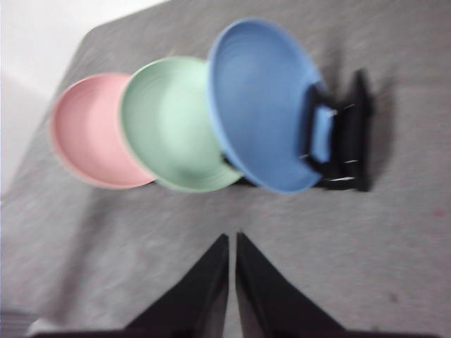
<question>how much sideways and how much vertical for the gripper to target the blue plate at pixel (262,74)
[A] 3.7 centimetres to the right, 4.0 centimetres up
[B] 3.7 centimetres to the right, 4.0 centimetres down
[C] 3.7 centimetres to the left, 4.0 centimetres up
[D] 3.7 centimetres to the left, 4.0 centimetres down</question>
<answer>[A] 3.7 centimetres to the right, 4.0 centimetres up</answer>
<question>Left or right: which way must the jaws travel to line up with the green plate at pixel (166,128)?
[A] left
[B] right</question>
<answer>[A] left</answer>
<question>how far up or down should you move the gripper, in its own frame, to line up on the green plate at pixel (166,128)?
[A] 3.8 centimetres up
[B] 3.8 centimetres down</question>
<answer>[B] 3.8 centimetres down</answer>
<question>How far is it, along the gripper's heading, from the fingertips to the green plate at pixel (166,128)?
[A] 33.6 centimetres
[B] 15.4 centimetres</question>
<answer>[A] 33.6 centimetres</answer>
